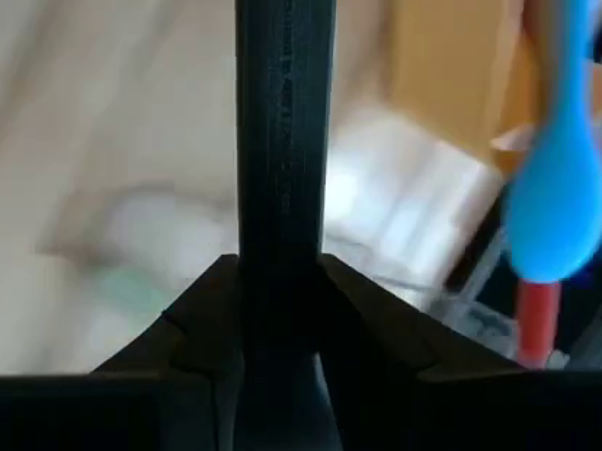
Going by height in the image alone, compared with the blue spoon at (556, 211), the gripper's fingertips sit lower.
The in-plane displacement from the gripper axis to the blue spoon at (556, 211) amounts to 15.7 cm to the right and 3.9 cm down.
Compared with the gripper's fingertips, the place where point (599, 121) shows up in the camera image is higher.
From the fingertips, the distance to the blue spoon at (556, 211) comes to 21.2 cm.
